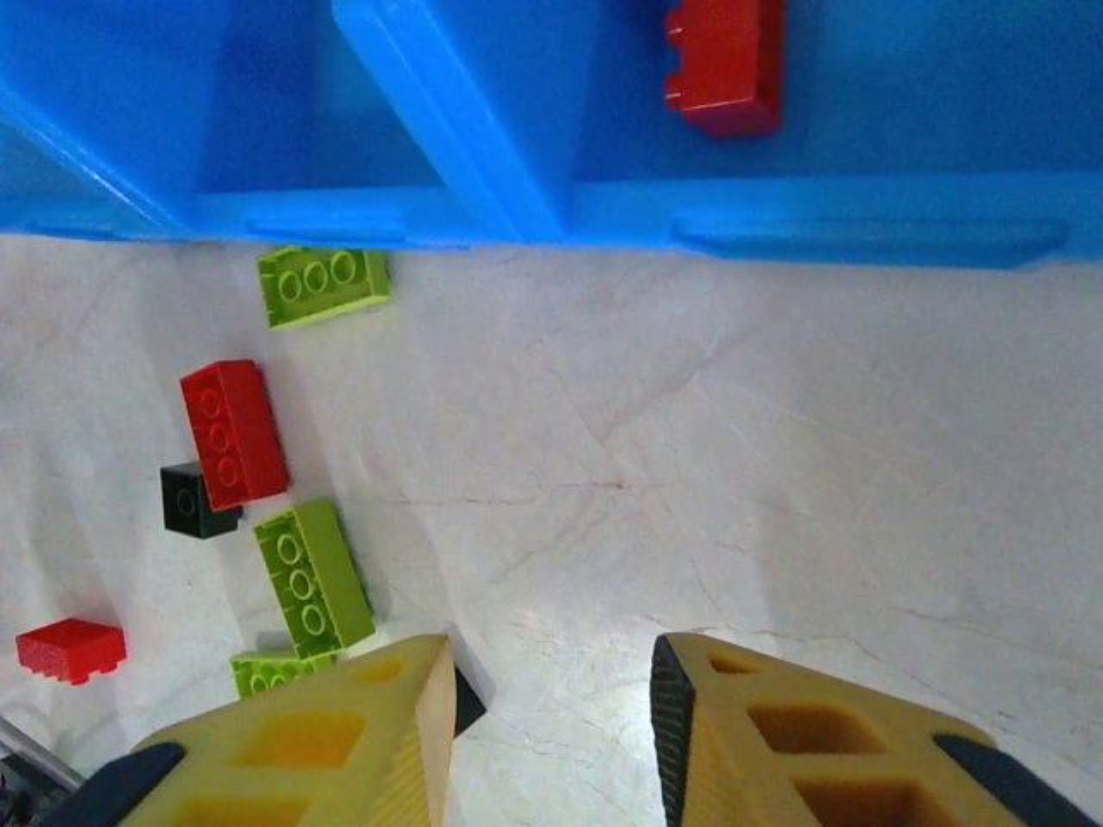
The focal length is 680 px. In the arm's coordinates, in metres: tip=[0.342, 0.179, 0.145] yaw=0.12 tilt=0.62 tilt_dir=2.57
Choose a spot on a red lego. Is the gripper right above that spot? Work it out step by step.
Red lego: at (726, 90)
Spot straight below the gripper: (758, 497)
Gap right in the image ≈ -0.002 m
Gap up in the image ≈ 0.113 m
Image right, in the arm's axes = (cos(yaw), sin(yaw)) = (cos(0.12), sin(0.12)) = (0.993, 0.120)
Image up, in the arm's axes = (-sin(yaw), cos(yaw)) = (-0.120, 0.993)
Move = gap right × image right + gap up × image up = -0.002 × (0.993, 0.120) + 0.113 × (-0.120, 0.993) = (-0.016, 0.112) m
New position = tip + move = (0.342, 0.179) + (-0.016, 0.112) = (0.326, 0.291) m
Distance to move = √((-0.016)² + 0.112²) = 0.113 m
Lined up (within 0.02 m)? 0.113 ≥ 0.02, so no
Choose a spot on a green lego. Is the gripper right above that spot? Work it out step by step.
Green lego: at (307, 285)
Spot straight below the gripper: (758, 497)
Gap right in the image ≈ -0.179 m
Gap up in the image ≈ 0.076 m
Image right, in the arm's axes = (cos(yaw), sin(yaw)) = (cos(0.12), sin(0.12)) = (0.993, 0.120)
Image up, in the arm's axes = (-sin(yaw), cos(yaw)) = (-0.120, 0.993)
Move = gap right × image right + gap up × image up = -0.179 × (0.993, 0.120) + 0.076 × (-0.120, 0.993) = (-0.187, 0.054) m
New position = tip + move = (0.342, 0.179) + (-0.187, 0.054) = (0.155, 0.233) m
Distance to move = √((-0.187)² + 0.054²) = 0.195 m
Lined up (within 0.02 m)? 0.195 ≥ 0.02, so no
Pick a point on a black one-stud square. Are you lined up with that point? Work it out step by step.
Black one-stud square: at (190, 516)
Spot straight below the gripper: (758, 497)
Gap right in the image ≈ -0.262 m
Gap up in the image ≈ -0.029 m
Image right, in the arm's axes = (cos(yaw), sin(yaw)) = (cos(0.12), sin(0.12)) = (0.993, 0.120)
Image up, in the arm's axes = (-sin(yaw), cos(yaw)) = (-0.120, 0.993)
Move = gap right × image right + gap up × image up = -0.262 × (0.993, 0.120) + (-0.029) × (-0.120, 0.993) = (-0.257, -0.060) m
New position = tip + move = (0.342, 0.179) + (-0.257, -0.060) = (0.085, 0.119) m
Distance to move = √((-0.257)² + (-0.060)²) = 0.264 m
Lined up (within 0.02 m)? 0.264 ≥ 0.02, so no
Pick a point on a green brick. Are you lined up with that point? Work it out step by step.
Green brick: at (319, 590)
Spot straight below the gripper: (758, 497)
Gap right in the image ≈ -0.180 m
Gap up in the image ≈ -0.053 m
Image right, in the arm's axes = (cos(yaw), sin(yaw)) = (cos(0.12), sin(0.12)) = (0.993, 0.120)
Image up, in the arm's axes = (-sin(yaw), cos(yaw)) = (-0.120, 0.993)
Move = gap right × image right + gap up × image up = -0.180 × (0.993, 0.120) + (-0.053) × (-0.120, 0.993) = (-0.172, -0.074) m
New position = tip + move = (0.342, 0.179) + (-0.172, -0.074) = (0.170, 0.105) m
Distance to move = √((-0.172)² + (-0.074)²) = 0.187 m
Lined up (within 0.02 m)? 0.187 ≥ 0.02, so no
